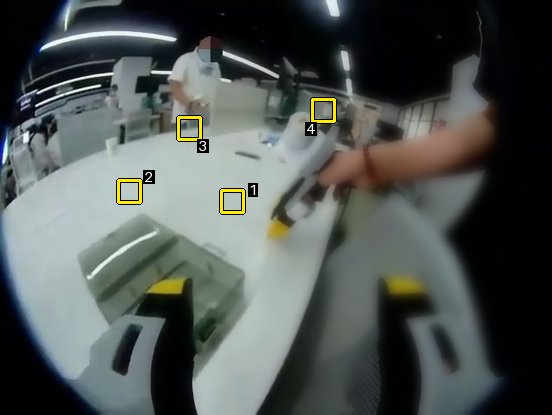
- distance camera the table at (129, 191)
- 36.6cm
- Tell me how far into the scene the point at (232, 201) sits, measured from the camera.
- 42.0cm
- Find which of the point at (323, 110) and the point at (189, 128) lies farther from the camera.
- the point at (323, 110)
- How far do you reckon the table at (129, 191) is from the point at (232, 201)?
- 30.4cm
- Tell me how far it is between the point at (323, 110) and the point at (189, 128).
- 499.1cm
